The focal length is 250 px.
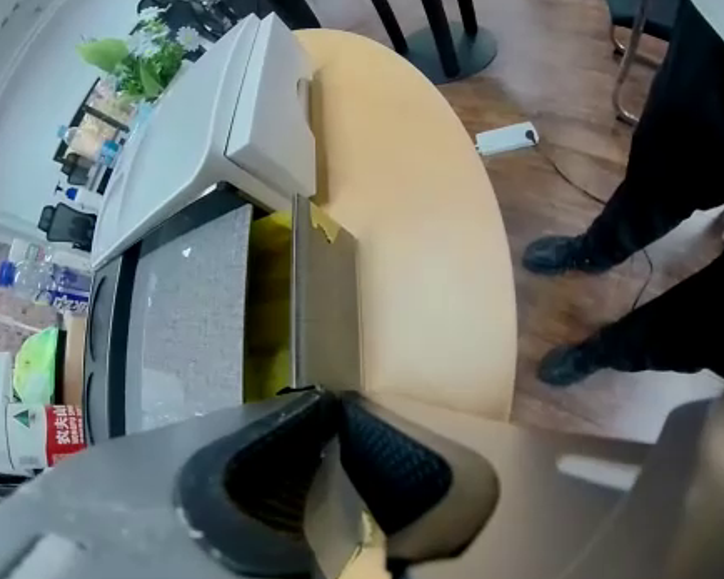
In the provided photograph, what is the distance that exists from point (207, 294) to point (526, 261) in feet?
2.93

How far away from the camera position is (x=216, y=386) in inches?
3.54

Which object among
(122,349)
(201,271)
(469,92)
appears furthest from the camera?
(469,92)

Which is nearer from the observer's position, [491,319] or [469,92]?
[491,319]

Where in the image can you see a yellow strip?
[269, 316]

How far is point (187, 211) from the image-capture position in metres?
0.11

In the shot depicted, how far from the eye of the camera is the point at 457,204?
0.12 meters

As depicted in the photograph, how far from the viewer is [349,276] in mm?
129

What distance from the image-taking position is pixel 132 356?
124mm

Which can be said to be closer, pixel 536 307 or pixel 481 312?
pixel 481 312

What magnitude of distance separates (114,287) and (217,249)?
0.12 metres

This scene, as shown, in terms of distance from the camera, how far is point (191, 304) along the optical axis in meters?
0.10

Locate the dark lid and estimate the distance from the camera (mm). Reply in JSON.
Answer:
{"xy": [184, 316], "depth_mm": 106}

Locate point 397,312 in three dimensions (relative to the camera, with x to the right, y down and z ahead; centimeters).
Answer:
(1.8, 1.2, 12.5)

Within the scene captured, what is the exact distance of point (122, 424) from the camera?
117 mm

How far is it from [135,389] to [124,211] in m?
0.14

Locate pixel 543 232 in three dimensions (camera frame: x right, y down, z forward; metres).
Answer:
(0.602, -0.170, 0.749)

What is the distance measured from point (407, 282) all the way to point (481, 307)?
0.04 m

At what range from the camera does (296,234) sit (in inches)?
4.14
